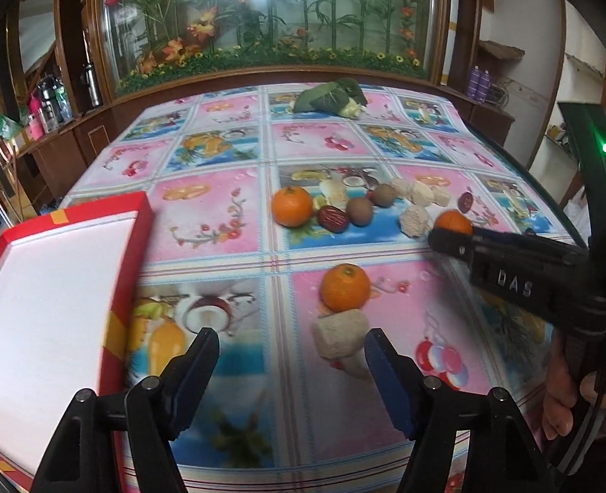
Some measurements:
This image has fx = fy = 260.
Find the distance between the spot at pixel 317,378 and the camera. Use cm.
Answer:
13.2 cm
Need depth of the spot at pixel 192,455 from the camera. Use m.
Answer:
0.094 m
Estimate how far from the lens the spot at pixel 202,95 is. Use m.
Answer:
0.482 m
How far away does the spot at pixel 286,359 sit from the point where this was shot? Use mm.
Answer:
140 mm
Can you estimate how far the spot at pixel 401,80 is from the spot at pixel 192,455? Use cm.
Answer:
153.1 cm
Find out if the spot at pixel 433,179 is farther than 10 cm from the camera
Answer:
yes
